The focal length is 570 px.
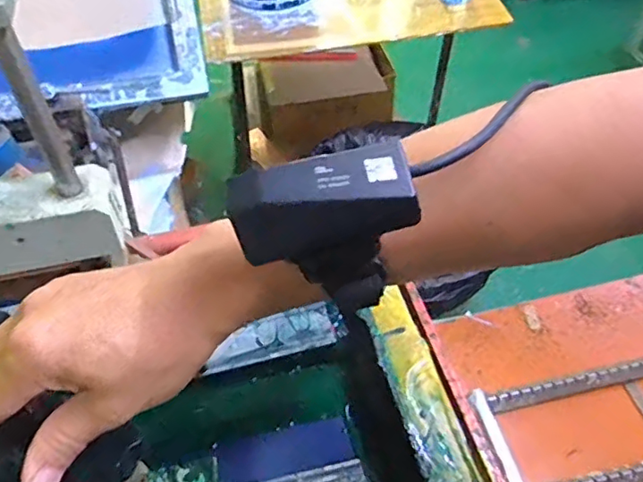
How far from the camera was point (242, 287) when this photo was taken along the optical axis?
10.21 inches

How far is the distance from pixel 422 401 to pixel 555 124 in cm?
29.2

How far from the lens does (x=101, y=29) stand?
62.11 inches

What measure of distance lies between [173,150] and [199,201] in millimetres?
785

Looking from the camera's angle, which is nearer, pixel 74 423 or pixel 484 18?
pixel 74 423

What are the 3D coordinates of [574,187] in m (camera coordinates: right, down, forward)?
(0.102, -0.022, 0.233)

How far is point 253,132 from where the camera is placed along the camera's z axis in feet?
7.009

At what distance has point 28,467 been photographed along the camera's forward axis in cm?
25.1

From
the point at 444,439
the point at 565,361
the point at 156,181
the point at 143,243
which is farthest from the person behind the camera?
the point at 156,181

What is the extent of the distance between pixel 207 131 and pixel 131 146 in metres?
0.958

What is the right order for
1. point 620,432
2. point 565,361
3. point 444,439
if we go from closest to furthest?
point 444,439 → point 620,432 → point 565,361

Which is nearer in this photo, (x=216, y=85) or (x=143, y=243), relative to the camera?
(x=143, y=243)

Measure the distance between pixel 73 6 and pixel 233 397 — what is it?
4.629 feet

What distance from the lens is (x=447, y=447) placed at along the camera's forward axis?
44.2 centimetres

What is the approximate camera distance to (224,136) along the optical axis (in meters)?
2.172

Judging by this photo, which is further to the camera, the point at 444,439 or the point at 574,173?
the point at 444,439

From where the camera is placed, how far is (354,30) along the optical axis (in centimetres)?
129.6

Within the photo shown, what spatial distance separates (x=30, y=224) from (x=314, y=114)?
1.594 metres

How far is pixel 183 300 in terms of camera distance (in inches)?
9.91

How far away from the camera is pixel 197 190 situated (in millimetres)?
2017

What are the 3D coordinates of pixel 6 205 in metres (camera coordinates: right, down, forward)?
(-0.279, -0.032, 0.494)

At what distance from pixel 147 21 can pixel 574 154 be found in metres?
1.589

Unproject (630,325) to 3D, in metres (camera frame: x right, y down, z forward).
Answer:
(0.523, 0.142, 0.983)
